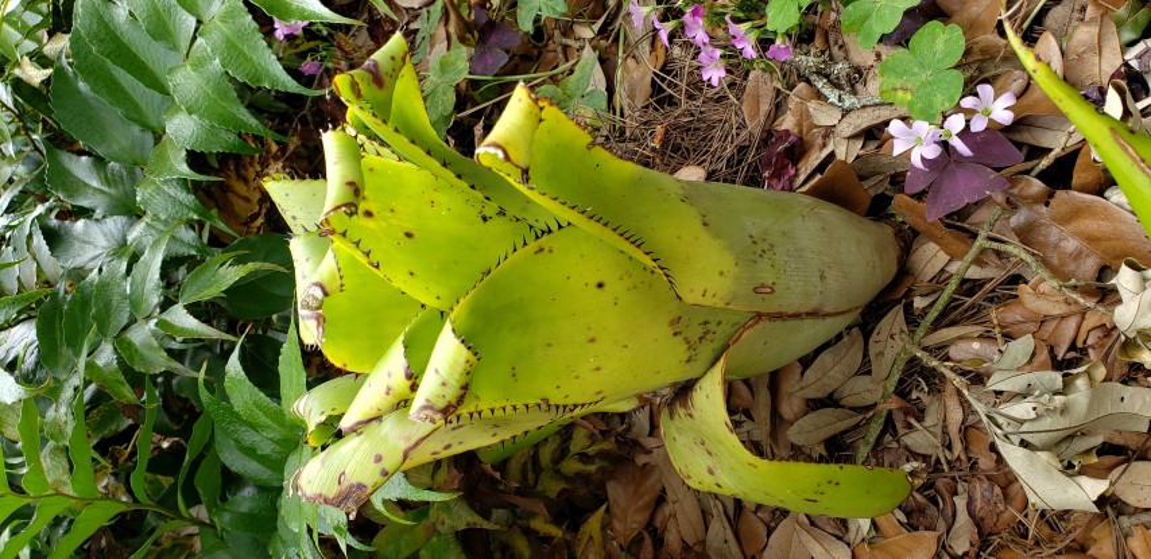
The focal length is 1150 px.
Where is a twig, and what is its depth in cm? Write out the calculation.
Location: (921, 334)
Edge pixels: (856, 461), (996, 208)
Apparent size = √((996 − 856)² + (461 − 208)²) = 289 px
Physical size ≈ 16.1 cm
Distance = focal length × physical size / apparent size = 1150 × 16.1 / 289 = 64.1 cm
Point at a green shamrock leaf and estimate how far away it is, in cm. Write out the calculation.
Location: (925, 72)
Edge pixels: (905, 105), (953, 26)
Apparent size = √((953 − 905)² + (105 − 26)²) = 92 px
Physical size ≈ 4.8 cm
Distance = focal length × physical size / apparent size = 1150 × 4.8 / 92 = 60.0 cm
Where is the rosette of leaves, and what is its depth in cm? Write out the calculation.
Location: (551, 295)
Edge pixels: (293, 252), (826, 338)
Apparent size = √((826 − 293)² + (338 − 252)²) = 540 px
Physical size ≈ 24.3 cm
Distance = focal length × physical size / apparent size = 1150 × 24.3 / 540 = 51.8 cm
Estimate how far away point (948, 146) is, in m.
0.60
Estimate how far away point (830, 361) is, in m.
0.67
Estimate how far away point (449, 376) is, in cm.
46.2
